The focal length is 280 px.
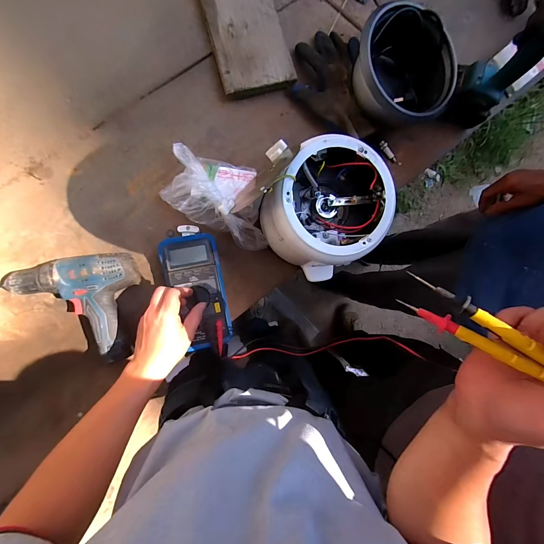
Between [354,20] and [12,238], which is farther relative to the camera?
[354,20]

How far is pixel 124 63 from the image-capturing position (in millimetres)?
490

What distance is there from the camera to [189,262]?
18.98 inches

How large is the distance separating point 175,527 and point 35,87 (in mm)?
657

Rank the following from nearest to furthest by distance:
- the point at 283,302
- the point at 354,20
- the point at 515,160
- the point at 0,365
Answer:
1. the point at 0,365
2. the point at 354,20
3. the point at 283,302
4. the point at 515,160

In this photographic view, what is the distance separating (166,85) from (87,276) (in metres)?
0.361

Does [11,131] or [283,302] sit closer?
[11,131]

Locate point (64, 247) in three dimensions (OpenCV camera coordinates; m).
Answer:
(-0.357, -0.042, 0.473)

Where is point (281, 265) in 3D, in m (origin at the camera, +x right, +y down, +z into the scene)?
(0.017, -0.012, 0.540)

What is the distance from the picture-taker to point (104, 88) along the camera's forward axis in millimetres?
483

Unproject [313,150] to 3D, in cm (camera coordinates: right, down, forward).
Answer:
(5.6, -16.8, 39.4)

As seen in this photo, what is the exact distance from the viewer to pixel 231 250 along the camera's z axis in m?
0.523

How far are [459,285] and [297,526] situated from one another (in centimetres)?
63.6

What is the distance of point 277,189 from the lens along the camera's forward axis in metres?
0.391

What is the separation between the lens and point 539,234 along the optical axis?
1.685 feet

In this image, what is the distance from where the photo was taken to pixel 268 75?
51.4 centimetres

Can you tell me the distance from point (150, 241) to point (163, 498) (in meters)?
0.390

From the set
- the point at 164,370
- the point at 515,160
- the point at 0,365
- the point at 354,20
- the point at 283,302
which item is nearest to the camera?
the point at 164,370

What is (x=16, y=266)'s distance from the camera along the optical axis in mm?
458

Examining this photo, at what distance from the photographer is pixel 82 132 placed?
0.476 metres

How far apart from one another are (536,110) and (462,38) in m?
1.458

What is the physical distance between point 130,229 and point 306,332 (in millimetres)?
1057

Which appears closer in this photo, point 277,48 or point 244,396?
point 244,396
